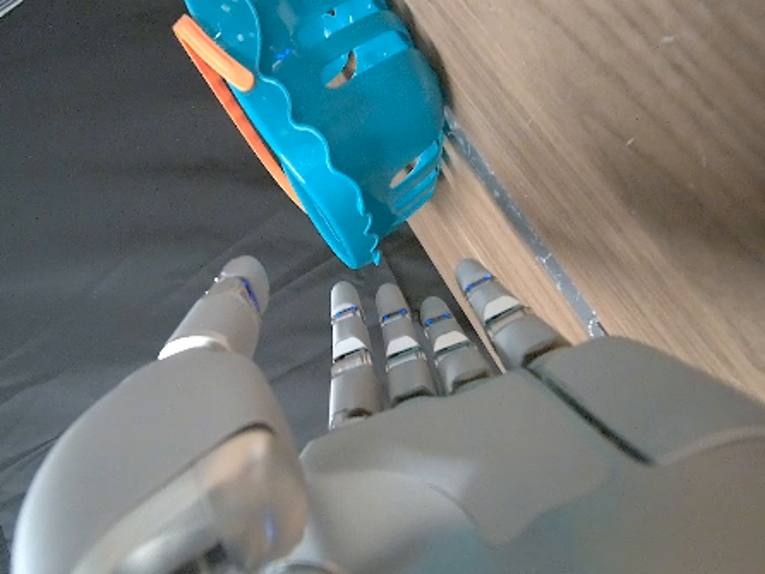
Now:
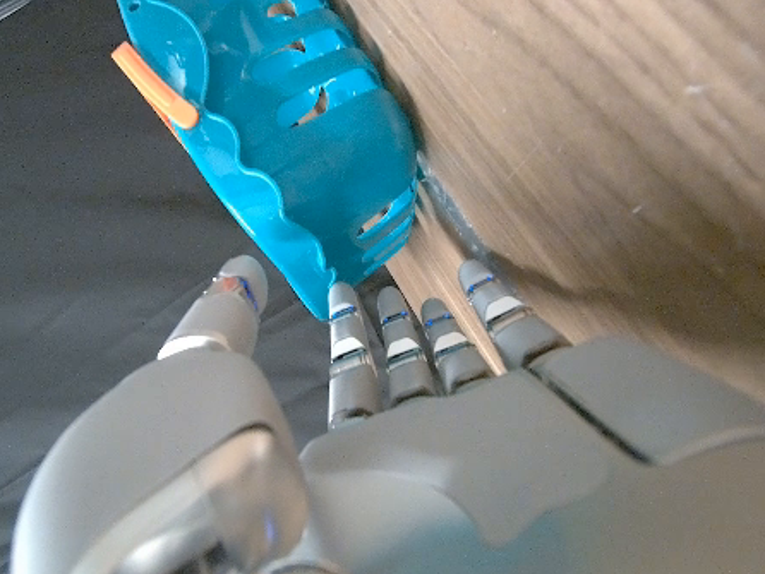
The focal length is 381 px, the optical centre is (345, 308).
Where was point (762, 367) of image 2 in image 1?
[724, 264]
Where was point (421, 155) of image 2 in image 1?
[447, 109]
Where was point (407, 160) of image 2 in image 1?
[434, 115]
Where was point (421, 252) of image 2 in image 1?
[445, 205]
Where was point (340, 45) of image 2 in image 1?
[374, 9]
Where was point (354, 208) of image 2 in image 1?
[386, 161]
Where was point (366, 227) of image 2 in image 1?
[397, 177]
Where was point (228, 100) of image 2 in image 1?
[279, 64]
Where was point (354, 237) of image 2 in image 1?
[387, 186]
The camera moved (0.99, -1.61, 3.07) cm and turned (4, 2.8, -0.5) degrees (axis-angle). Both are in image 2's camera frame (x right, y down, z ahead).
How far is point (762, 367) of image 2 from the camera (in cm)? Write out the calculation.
Match in image 1: (724, 264)
Lens distortion: small
With the camera's turn undone = (724, 264) rotated by (-4, -2.8, 0.5) degrees = (687, 295)
Disparity in x = 687 - 762 = -75 px
Pixels from centre = 687 - 345 = 342 px
Depth = (focal length * move right - pixels from centre * move ahead) / disparity = (381 * 0.99 - 342 * 3.07) / (-75) = (377.19 - 1049.94) / (-75) = -672.75 / (-75) = 9.0 cm
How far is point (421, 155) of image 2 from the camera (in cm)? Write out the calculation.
Match in image 1: (447, 109)
Lens distortion: small, but non-square pixels can throw off triangulation
Estimated depth: about 21.3 cm
